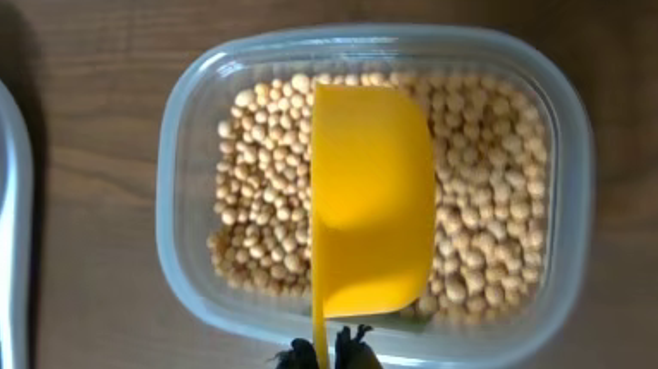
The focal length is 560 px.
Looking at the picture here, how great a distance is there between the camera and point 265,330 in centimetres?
21.5

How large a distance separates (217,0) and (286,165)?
0.394ft

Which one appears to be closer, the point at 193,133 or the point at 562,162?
the point at 562,162

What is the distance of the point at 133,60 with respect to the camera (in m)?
0.32

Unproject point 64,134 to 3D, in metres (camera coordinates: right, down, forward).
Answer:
(-0.165, -0.031, 0.342)

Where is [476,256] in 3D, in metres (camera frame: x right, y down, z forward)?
(0.053, 0.026, 0.203)

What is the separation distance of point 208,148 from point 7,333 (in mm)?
202

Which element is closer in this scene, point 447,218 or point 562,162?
point 562,162

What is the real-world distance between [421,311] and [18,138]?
26.7 centimetres

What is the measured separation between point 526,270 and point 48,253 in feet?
0.95

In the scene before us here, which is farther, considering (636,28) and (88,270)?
(88,270)

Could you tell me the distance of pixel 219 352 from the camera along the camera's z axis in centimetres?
30.3

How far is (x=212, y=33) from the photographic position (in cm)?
30.4

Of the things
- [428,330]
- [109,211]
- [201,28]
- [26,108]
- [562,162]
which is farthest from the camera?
[26,108]

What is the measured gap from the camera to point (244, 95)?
0.24 m

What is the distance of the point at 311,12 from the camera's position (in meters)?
0.28

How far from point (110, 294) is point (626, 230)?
276 millimetres

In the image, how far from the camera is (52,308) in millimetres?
346

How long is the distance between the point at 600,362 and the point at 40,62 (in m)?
0.35

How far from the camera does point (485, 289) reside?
0.20 metres

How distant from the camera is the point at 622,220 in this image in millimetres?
236

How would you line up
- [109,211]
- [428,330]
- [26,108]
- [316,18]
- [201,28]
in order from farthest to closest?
1. [26,108]
2. [109,211]
3. [201,28]
4. [316,18]
5. [428,330]

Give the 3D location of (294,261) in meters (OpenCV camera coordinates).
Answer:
(-0.015, 0.032, 0.233)
